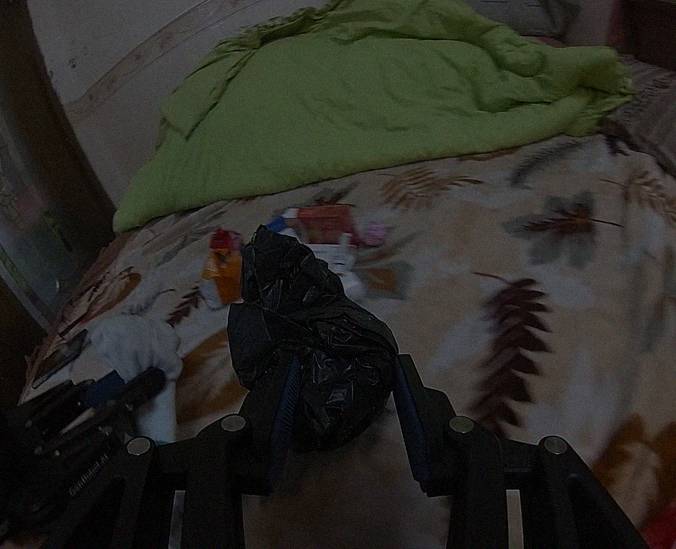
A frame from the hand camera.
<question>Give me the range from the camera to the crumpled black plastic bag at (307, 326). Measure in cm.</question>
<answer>12.8</answer>
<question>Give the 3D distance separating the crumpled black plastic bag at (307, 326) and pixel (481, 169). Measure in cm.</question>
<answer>44.4</answer>
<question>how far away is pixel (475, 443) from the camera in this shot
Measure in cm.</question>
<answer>6.9</answer>
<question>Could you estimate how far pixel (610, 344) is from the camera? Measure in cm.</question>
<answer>17.5</answer>
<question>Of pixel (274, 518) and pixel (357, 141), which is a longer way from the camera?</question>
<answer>pixel (357, 141)</answer>
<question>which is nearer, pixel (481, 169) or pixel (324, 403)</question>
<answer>pixel (324, 403)</answer>
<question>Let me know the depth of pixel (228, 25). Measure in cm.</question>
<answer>75.2</answer>
